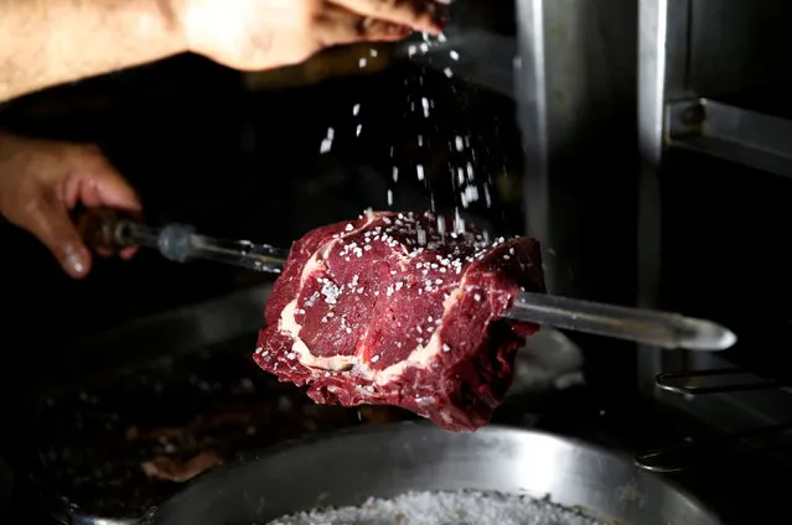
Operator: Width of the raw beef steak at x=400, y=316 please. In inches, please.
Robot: Approximately 7.3 in.
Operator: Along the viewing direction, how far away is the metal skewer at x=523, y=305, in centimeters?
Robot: Approximately 100.9 cm.
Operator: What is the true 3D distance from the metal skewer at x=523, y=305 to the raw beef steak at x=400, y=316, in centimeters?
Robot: Approximately 10.1 cm.
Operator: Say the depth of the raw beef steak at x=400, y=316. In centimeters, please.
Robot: Approximately 107.1 cm.
